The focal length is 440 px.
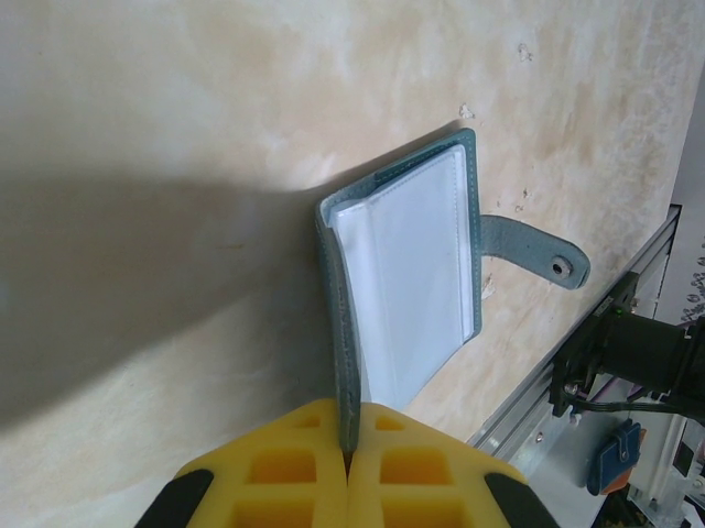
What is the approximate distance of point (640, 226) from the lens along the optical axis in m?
0.450

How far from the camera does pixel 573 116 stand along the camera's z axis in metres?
0.255

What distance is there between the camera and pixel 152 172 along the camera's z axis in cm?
9.6

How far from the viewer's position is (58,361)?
0.304 ft

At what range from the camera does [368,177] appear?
0.142 m

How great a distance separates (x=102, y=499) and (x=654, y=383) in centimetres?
41.7

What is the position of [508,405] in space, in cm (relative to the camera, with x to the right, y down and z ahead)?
(11.4, 9.6, 30.1)

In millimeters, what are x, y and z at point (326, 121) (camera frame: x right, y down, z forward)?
(-5, -43, 127)

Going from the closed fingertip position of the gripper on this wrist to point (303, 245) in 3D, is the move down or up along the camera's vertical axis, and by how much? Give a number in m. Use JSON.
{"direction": "up", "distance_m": 0.041}

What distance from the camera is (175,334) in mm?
111

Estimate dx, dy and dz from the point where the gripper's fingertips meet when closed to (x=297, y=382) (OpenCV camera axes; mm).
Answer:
(-17, 4, 53)

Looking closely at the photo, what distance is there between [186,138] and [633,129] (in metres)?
0.379

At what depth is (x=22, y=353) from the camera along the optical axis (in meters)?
0.087

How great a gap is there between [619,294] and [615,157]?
0.162 meters

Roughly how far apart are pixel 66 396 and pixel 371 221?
3.63 inches

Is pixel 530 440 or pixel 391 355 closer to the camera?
pixel 391 355

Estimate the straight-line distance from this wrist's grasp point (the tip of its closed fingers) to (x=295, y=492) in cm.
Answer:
3.6

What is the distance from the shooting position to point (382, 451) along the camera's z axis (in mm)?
70

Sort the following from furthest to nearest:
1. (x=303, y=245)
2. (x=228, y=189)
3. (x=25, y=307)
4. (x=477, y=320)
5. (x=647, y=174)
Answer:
(x=647, y=174) → (x=477, y=320) → (x=303, y=245) → (x=228, y=189) → (x=25, y=307)

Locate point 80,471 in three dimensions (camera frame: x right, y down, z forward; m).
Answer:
(-0.063, 0.048, 0.102)

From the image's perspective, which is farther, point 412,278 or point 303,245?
point 412,278

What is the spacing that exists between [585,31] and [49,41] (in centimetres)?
26.2

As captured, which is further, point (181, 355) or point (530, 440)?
point (530, 440)

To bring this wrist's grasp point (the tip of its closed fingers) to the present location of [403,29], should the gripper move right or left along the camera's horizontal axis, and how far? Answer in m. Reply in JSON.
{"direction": "right", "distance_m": 0.018}

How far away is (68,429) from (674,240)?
29.47 inches

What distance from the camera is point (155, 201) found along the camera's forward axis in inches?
3.88

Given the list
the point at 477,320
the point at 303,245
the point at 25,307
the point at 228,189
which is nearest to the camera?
the point at 25,307
